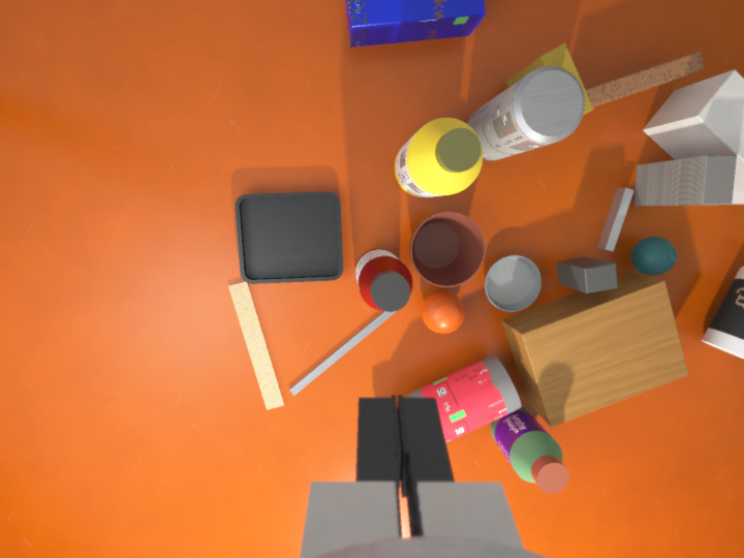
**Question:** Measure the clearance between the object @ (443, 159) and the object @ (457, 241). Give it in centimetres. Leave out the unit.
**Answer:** 1.5

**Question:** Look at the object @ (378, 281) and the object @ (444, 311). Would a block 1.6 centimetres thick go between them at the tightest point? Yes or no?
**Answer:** Yes.

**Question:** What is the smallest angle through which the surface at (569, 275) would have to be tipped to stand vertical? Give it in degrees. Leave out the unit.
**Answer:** 0

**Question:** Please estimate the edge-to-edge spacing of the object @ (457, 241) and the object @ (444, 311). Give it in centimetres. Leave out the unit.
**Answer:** 1.3

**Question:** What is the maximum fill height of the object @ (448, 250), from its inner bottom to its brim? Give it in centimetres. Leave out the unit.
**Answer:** 4.9

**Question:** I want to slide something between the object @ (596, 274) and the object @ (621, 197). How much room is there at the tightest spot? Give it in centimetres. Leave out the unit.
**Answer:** 1.7

